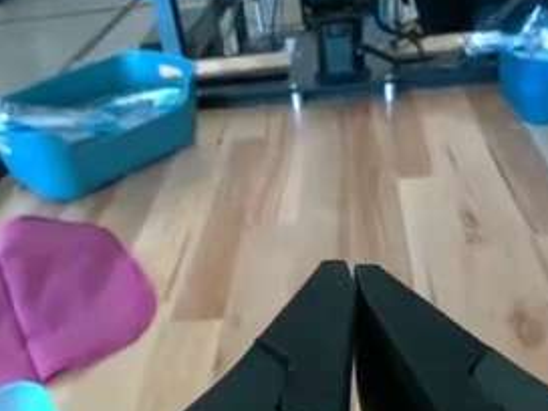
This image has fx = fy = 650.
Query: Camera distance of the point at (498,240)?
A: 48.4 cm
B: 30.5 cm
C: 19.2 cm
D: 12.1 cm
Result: A
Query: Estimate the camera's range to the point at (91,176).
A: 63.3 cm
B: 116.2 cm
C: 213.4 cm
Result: A
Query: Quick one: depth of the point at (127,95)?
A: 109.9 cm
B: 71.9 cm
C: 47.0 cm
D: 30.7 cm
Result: B
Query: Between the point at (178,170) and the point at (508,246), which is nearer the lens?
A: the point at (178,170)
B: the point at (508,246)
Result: B
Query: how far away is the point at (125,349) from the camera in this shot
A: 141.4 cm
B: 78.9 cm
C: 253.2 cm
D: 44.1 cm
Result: D
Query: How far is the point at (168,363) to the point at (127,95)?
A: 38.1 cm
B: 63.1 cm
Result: A
